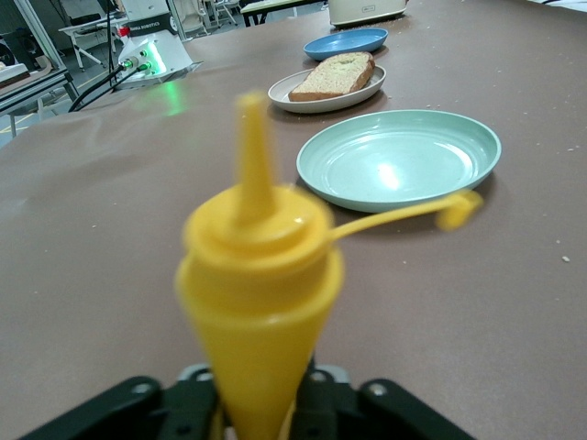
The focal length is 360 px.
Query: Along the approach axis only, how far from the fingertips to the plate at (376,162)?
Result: 237 millimeters
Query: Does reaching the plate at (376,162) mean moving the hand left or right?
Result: right
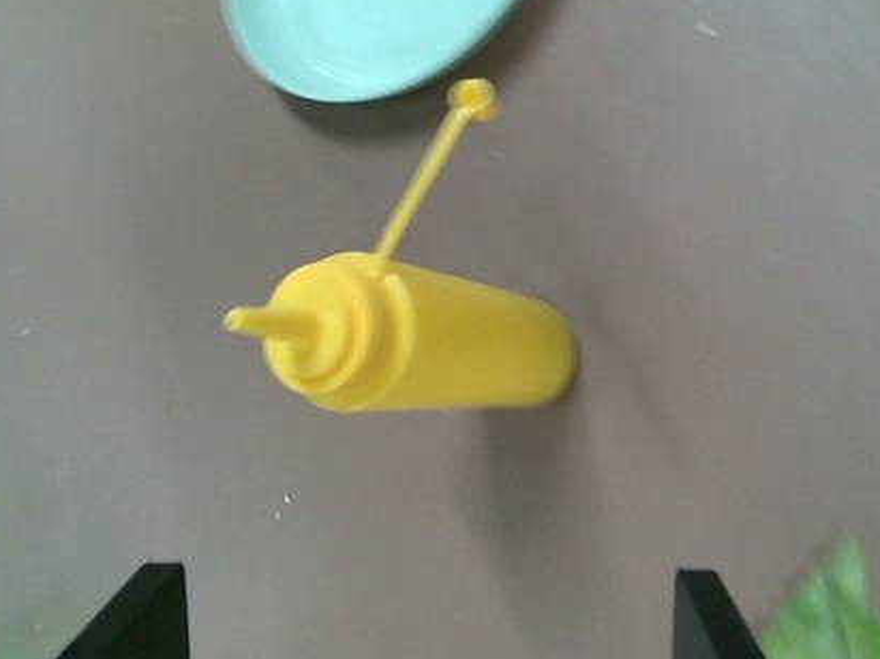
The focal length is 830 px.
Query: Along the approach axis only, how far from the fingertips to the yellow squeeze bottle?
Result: 67 millimeters
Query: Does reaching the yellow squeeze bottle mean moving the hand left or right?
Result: left
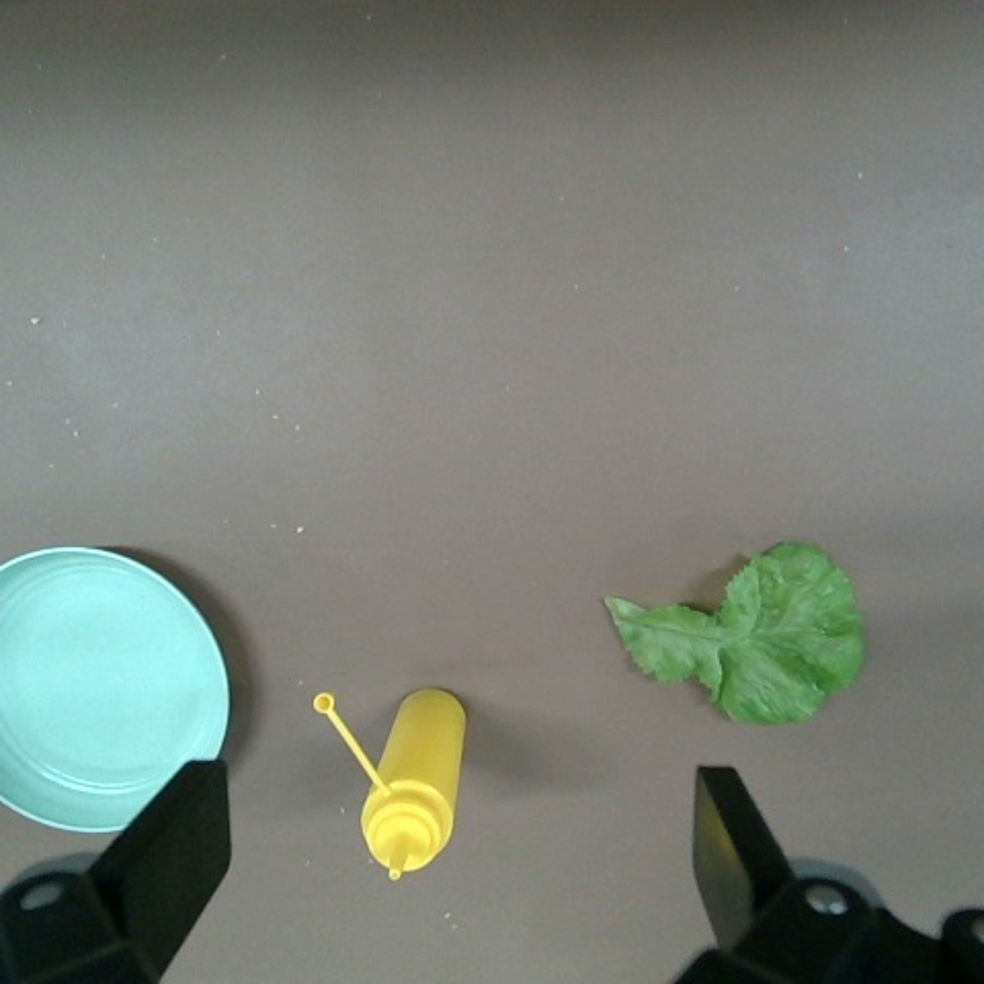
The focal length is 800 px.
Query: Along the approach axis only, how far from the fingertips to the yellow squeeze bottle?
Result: 222 millimeters
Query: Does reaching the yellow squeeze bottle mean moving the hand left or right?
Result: left
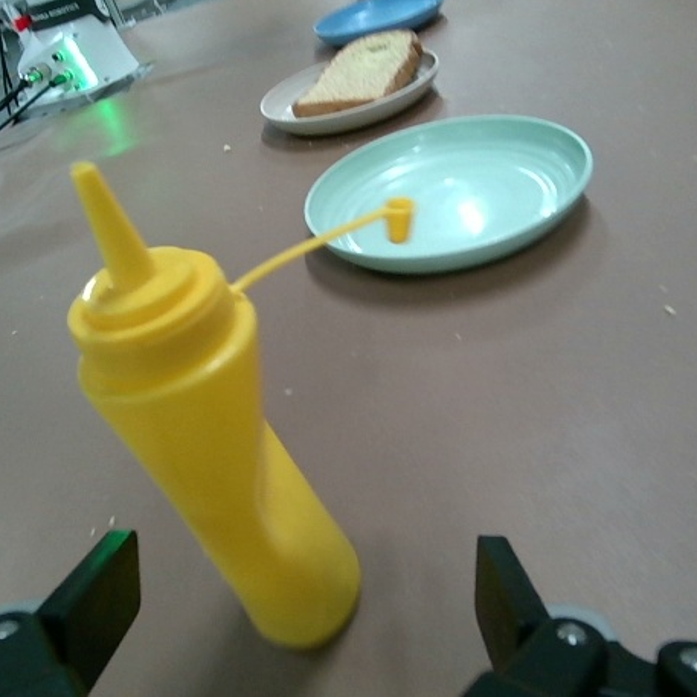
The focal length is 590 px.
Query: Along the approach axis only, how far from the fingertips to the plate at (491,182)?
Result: 284 millimeters
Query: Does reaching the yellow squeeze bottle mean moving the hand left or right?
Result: left
